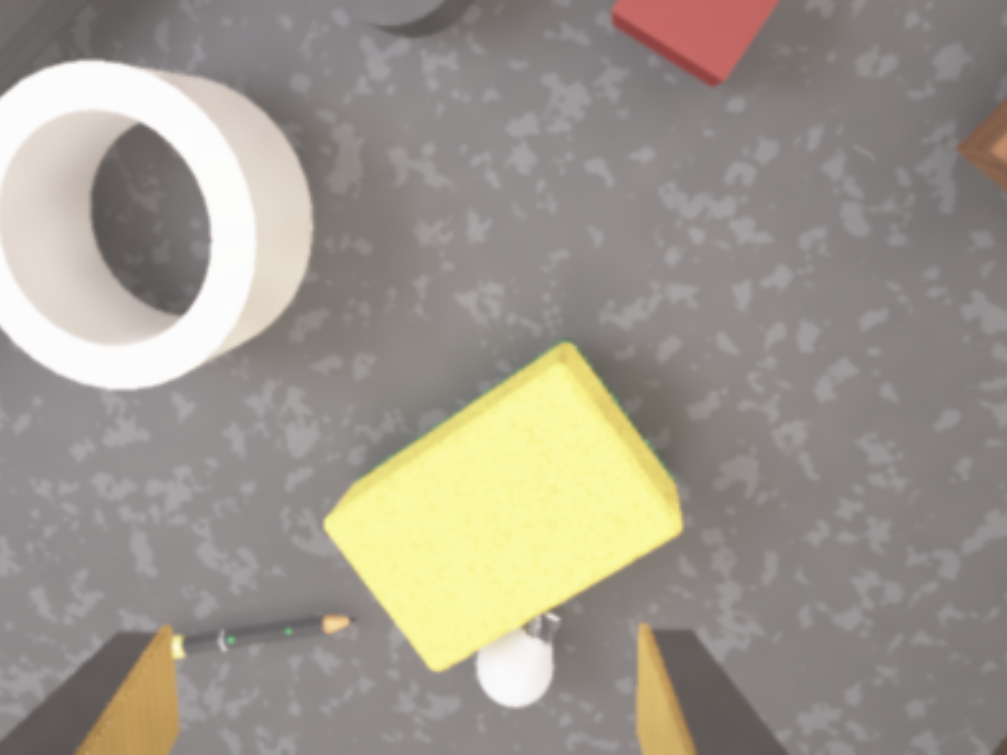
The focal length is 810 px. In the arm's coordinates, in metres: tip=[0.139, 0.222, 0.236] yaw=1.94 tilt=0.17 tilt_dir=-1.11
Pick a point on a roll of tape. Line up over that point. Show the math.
Roll of tape: at (54, 235)
Where the gripper would land: (541, 343)
Offset right in the image ≈ -0.174 m
Offset up in the image ≈ 0.039 m
Image right, in the arm's axes = (cos(yaw), sin(yaw)) = (cos(1.94), sin(1.94)) = (-0.361, 0.933)
Image up, in the arm's axes = (-sin(yaw), cos(yaw)) = (-0.933, -0.361)
Move = offset right × image right + offset up × image up = -0.174 × (-0.361, 0.933) + 0.039 × (-0.933, -0.361) = (0.026, -0.176) m
New position = tip + move = (0.139, 0.222) + (0.026, -0.176) = (0.165, 0.046) m
Length of the move = √(0.026² + (-0.176)²) = 0.178 m
Already lined up (within 0.02 m)? 0.178 ≥ 0.02, so no
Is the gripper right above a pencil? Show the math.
Pencil: at (258, 634)
Where the gripper would land: (541, 343)
Offset right in the image ≈ -0.112 m
Offset up in the image ≈ -0.120 m
Image right, in the arm's axes = (cos(yaw), sin(yaw)) = (cos(1.94), sin(1.94)) = (-0.361, 0.933)
Image up, in the arm's axes = (-sin(yaw), cos(yaw)) = (-0.933, -0.361)
Move = offset right × image right + offset up × image up = -0.112 × (-0.361, 0.933) + (-0.120) × (-0.933, -0.361) = (0.152, -0.061) m
New position = tip + move = (0.139, 0.222) + (0.152, -0.061) = (0.291, 0.161) m
Length of the move = √(0.152² + (-0.061)²) = 0.164 m
Lined up (within 0.02 m)? 0.164 ≥ 0.02, so no
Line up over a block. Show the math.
Block: at (692, 6)
Where the gripper would land: (541, 343)
Offset right in the image ≈ 0.045 m
Offset up in the image ≈ 0.107 m
Image right, in the arm's axes = (cos(yaw), sin(yaw)) = (cos(1.94), sin(1.94)) = (-0.361, 0.933)
Image up, in the arm's axes = (-sin(yaw), cos(yaw)) = (-0.933, -0.361)
Move = offset right × image right + offset up × image up = 0.045 × (-0.361, 0.933) + 0.107 × (-0.933, -0.361) = (-0.116, 0.003) m
New position = tip + move = (0.139, 0.222) + (-0.116, 0.003) = (0.023, 0.225) m
Length of the move = √((-0.116)² + 0.003²) = 0.116 m
Already lined up (within 0.02 m)? 0.116 ≥ 0.02, so no
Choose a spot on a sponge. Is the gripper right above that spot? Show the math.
Sponge: at (507, 507)
Where the gripper would land: (541, 343)
Offset right in the image ≈ -0.007 m
Offset up in the image ≈ -0.044 m
Image right, in the arm's axes = (cos(yaw), sin(yaw)) = (cos(1.94), sin(1.94)) = (-0.361, 0.933)
Image up, in the arm's axes = (-sin(yaw), cos(yaw)) = (-0.933, -0.361)
Move = offset right × image right + offset up × image up = -0.007 × (-0.361, 0.933) + (-0.044) × (-0.933, -0.361) = (0.044, 0.009) m
New position = tip + move = (0.139, 0.222) + (0.044, 0.009) = (0.183, 0.231) m
Length of the move = √(0.044² + 0.009²) = 0.045 m
Lined up (within 0.02 m)? 0.045 ≥ 0.02, so no
